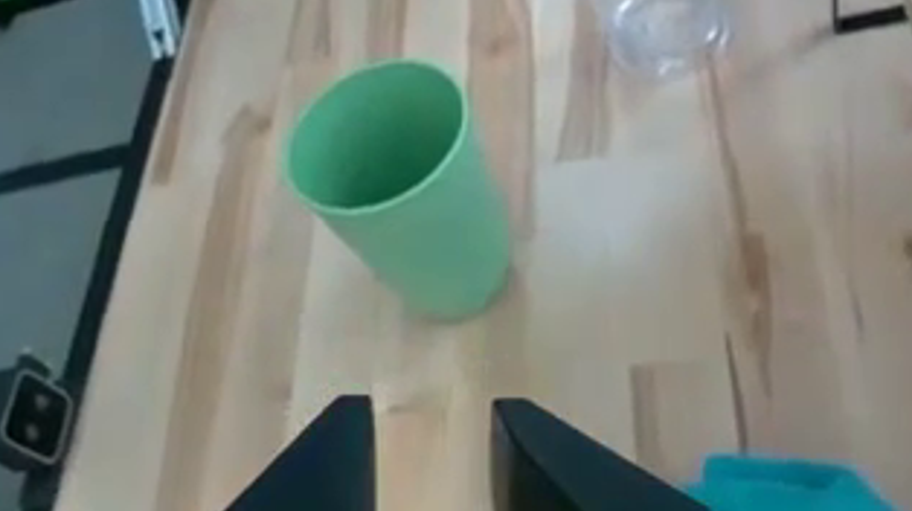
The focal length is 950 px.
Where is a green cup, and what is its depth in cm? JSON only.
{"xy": [384, 161], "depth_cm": 47.3}
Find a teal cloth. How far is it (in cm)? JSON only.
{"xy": [805, 506], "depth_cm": 33.3}
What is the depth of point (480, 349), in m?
0.477
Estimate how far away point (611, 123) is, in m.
0.523
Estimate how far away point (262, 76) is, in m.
0.660
